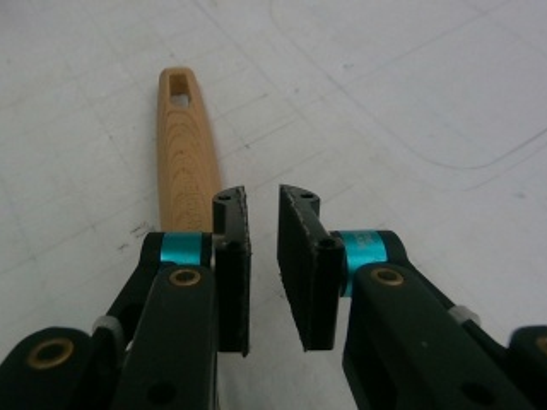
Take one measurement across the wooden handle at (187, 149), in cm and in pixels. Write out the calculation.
Actual size ~ 2.1 cm
Edges: (158, 149), (212, 149)
Size in the image = 212 - 158 = 54 px
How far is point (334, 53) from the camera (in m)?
0.185
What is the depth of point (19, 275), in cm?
13.4
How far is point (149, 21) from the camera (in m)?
0.198
